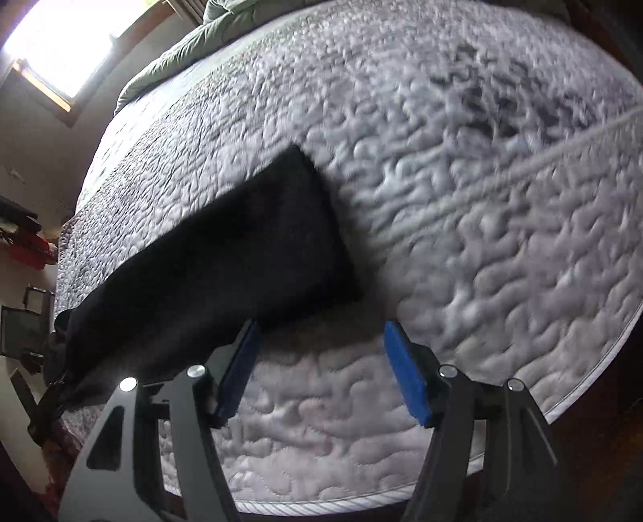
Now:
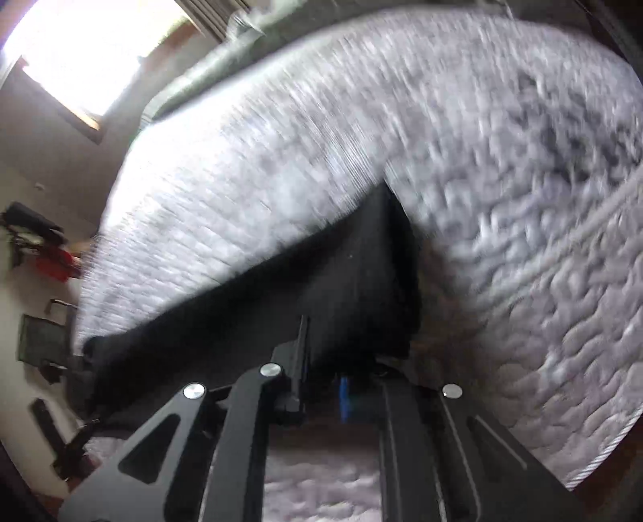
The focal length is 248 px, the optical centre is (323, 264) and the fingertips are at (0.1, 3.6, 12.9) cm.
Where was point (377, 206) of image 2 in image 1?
[296, 167]
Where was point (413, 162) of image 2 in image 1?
[330, 126]
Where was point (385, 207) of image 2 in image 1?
[303, 168]
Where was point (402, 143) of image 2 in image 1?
[324, 111]
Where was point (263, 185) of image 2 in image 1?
[210, 155]
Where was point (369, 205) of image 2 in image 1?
[287, 165]
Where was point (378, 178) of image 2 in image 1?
[298, 141]
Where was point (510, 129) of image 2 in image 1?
[430, 89]
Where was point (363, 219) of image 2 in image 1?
[282, 176]
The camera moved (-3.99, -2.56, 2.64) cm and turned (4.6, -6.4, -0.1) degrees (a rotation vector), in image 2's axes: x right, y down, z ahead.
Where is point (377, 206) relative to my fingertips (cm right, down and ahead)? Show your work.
Match in image 1: (296, 167)
Lens distortion: too large to triangulate
Estimated depth ≈ 15.4 cm
Right of the camera ≈ 3.5 cm
Down from the camera ≈ -3.7 cm
Offset = (right, down, depth) − fingertips = (3.5, -3.7, 15.4) − (0.1, 3.6, 12.9) = (3.4, -7.3, 2.5) cm
Is that point where the fingertips would close? no
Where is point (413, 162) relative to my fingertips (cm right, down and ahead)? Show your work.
Match in image 1: (330, 126)
Lens distortion: too large to triangulate
Estimated depth ≈ 16.8 cm
Right of the camera ≈ 6.8 cm
Down from the camera ≈ -7.8 cm
Offset = (right, down, depth) − fingertips = (6.8, -7.8, 16.8) − (0.1, 3.6, 12.9) = (6.7, -11.4, 3.9) cm
Is that point where the fingertips would close? no
